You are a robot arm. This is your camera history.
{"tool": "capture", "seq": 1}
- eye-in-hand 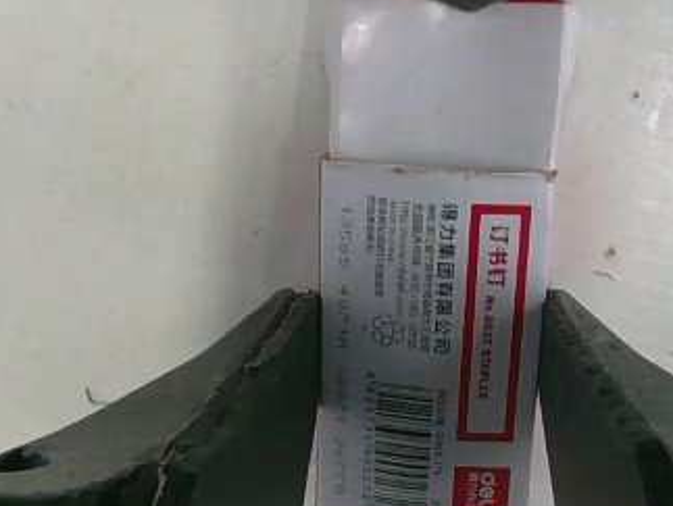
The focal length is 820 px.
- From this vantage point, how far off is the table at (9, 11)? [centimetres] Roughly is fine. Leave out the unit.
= 15
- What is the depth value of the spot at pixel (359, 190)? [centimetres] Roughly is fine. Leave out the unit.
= 13
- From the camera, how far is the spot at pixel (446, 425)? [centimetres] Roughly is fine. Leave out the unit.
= 14
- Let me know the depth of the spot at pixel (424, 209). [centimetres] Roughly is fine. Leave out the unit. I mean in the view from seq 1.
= 13
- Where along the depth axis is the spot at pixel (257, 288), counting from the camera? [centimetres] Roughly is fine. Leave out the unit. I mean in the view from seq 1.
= 16
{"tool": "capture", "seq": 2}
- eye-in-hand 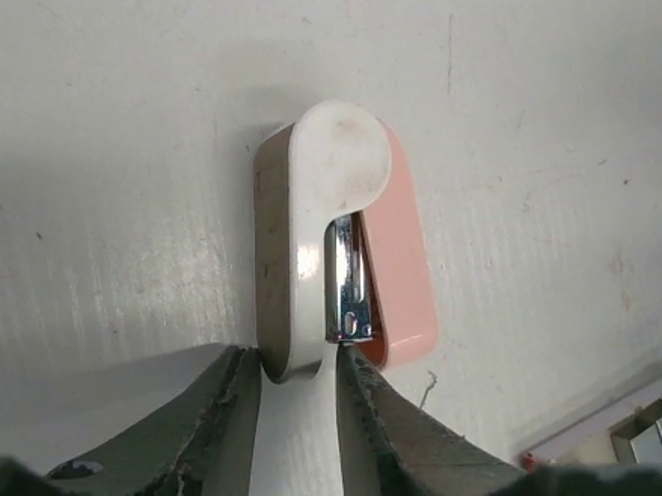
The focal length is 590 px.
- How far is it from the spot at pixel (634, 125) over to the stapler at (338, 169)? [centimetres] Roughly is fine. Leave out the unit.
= 13
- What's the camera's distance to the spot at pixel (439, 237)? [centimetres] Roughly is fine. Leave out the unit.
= 18
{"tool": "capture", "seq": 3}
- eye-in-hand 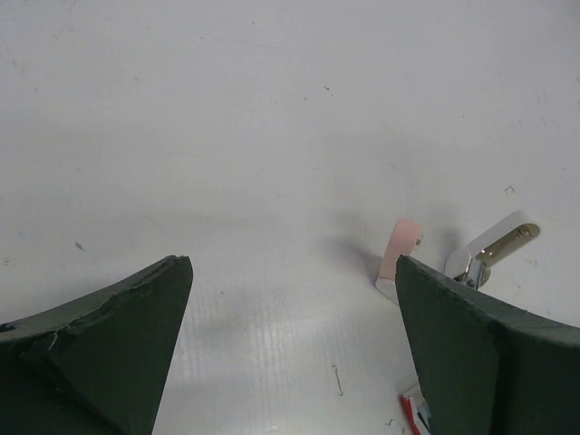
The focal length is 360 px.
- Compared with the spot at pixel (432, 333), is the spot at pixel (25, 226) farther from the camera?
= yes
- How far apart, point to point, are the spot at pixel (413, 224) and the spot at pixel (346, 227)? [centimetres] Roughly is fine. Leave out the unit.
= 7
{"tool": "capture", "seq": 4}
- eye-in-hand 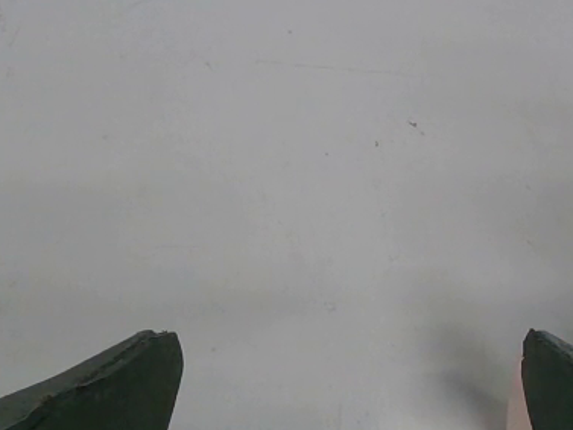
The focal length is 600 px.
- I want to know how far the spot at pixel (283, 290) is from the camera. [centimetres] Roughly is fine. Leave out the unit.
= 27
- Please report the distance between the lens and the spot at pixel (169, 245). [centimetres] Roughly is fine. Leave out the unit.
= 27
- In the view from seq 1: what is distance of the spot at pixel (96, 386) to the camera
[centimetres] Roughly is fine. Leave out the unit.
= 17
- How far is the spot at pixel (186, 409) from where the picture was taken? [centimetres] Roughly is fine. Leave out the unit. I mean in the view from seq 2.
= 10
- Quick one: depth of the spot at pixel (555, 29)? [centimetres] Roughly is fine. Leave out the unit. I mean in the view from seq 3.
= 55
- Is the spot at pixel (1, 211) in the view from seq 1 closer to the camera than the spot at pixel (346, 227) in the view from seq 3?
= yes
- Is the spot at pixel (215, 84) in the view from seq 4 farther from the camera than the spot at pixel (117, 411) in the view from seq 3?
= yes
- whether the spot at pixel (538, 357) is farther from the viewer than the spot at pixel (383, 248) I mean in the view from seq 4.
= no
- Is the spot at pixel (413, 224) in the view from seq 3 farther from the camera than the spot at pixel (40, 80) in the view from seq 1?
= yes
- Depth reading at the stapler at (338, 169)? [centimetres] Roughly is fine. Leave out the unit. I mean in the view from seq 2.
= 13
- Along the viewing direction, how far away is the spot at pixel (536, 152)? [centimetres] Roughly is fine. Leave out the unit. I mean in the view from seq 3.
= 42
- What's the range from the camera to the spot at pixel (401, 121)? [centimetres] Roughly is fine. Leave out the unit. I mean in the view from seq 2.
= 17
